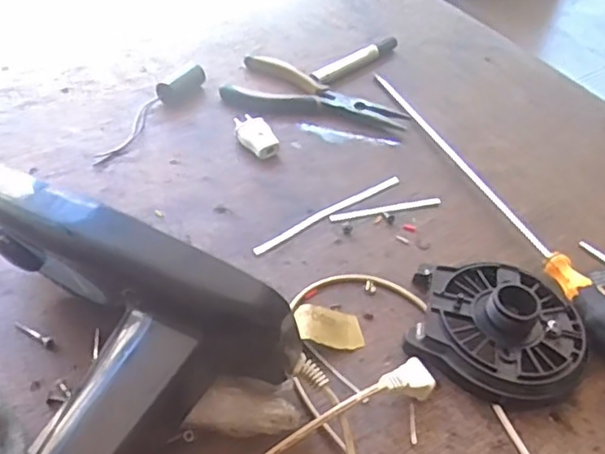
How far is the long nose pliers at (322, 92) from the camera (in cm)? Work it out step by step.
Opposite edges: (219, 89), (407, 117)
Actual size across the view ≈ 19.3 cm
Size in the image = √((407 - 219)² + (117 - 89)²) = 190 px
Focal length ≈ 620 px
Depth = focal length · actual size / size in the image = 620 · 19.3 / 190 = 63.0 cm
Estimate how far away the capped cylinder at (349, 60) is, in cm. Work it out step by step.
Opposite edges: (315, 80), (397, 40)
Actual size across the view ≈ 10.3 cm
Size in the image = √((397 - 315)² + (80 - 40)²) = 91 px
Depth = focal length · actual size / size in the image = 620 · 10.3 / 91 = 70.2 cm
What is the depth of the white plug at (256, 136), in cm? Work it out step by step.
Opposite edges: (235, 117), (270, 157)
Actual size across the view ≈ 5.0 cm
Size in the image = √((270 - 235)² + (157 - 117)²) = 53 px
Depth = focal length · actual size / size in the image = 620 · 5.0 / 53 = 58.5 cm
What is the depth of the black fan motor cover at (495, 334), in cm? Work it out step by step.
Opposite edges: (403, 338), (587, 338)
Actual size across the view ≈ 13.2 cm
Size in the image = 587 - 403 = 184 px
Depth = focal length · actual size / size in the image = 620 · 13.2 / 184 = 44.5 cm
